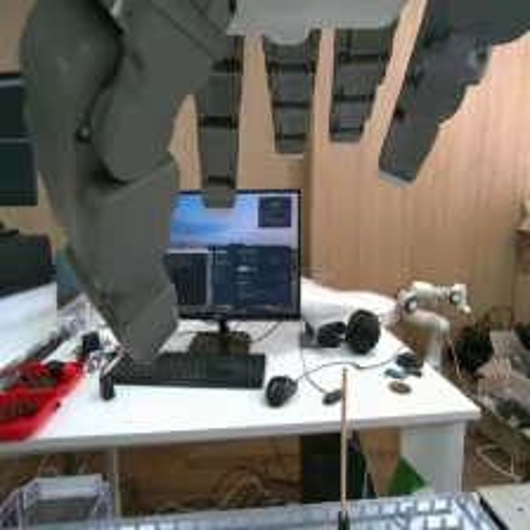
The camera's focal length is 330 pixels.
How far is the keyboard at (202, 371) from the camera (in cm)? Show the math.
True span ≈ 43.0 cm
Edges: (112, 371), (263, 371)
Span in pixels = 263 − 112 = 151 px
Depth = focal length × true span ÷ span in pixels = 330 × 43.0 ÷ 151 = 94.0 cm
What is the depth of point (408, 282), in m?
2.775
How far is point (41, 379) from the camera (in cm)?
86.7
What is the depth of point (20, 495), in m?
0.371
